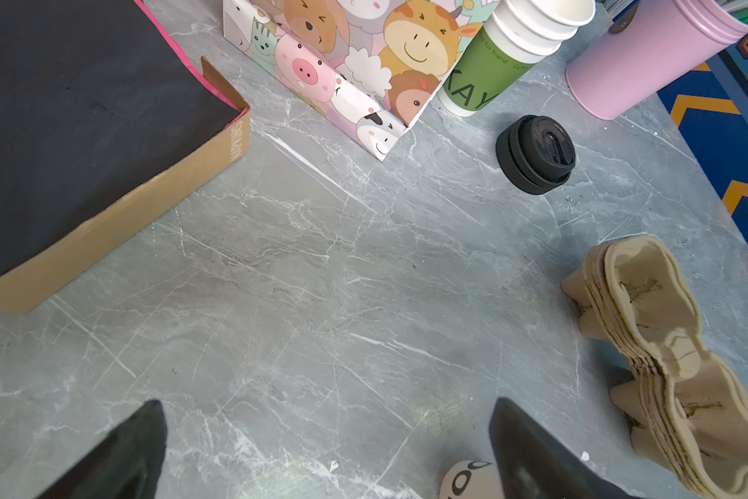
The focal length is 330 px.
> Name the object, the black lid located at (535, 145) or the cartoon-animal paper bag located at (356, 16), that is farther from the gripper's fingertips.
black lid
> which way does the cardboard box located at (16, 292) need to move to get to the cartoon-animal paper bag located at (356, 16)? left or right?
right
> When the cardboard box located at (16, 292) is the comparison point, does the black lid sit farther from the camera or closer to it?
farther
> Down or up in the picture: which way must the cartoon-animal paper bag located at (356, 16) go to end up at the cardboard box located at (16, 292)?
down
